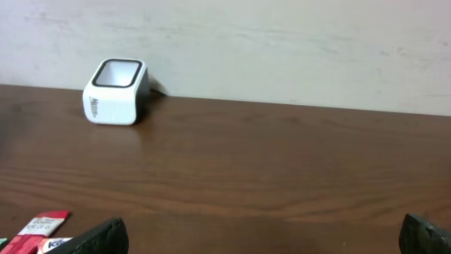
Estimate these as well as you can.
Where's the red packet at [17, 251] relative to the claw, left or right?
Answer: left
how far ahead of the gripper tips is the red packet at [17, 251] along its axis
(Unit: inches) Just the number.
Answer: 4.3
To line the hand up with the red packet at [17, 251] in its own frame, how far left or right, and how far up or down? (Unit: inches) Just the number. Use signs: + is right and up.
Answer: -8.8, -4.9
